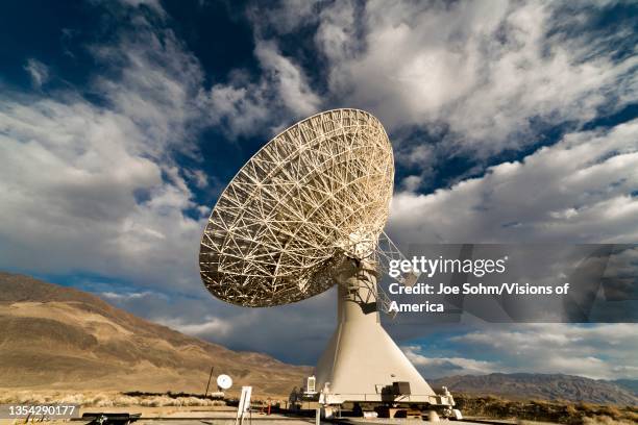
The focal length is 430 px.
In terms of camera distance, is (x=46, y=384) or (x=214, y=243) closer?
(x=214, y=243)

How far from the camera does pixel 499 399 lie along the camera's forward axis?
3806 centimetres

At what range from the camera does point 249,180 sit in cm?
2255

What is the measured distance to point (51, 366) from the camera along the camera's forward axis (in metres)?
70.1

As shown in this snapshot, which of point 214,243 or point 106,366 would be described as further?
point 106,366

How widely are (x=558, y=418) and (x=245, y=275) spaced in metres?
22.3

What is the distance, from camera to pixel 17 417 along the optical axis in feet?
58.4

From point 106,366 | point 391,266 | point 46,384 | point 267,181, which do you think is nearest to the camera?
point 267,181

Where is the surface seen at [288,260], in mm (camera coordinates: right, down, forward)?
(-1860, 2932, 26016)

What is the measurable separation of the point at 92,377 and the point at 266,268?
59.9 metres

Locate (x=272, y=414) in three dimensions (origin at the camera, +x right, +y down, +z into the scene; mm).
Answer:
(-2912, 12663, 27000)

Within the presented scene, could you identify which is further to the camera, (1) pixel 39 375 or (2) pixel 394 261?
(1) pixel 39 375

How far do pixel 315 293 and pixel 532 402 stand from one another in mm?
19527

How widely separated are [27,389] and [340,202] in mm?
51527

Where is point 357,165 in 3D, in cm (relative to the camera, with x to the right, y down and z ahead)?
(230, -287, 2600)

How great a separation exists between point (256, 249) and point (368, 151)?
907 cm

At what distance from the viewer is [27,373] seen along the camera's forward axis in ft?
218

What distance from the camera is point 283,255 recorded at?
2555cm

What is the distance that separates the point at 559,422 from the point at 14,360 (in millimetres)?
78648

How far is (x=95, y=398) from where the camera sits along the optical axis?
1318 inches

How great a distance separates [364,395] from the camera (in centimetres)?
2384

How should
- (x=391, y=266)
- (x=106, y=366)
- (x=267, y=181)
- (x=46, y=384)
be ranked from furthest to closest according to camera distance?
(x=106, y=366), (x=46, y=384), (x=391, y=266), (x=267, y=181)

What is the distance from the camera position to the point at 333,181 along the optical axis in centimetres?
2486
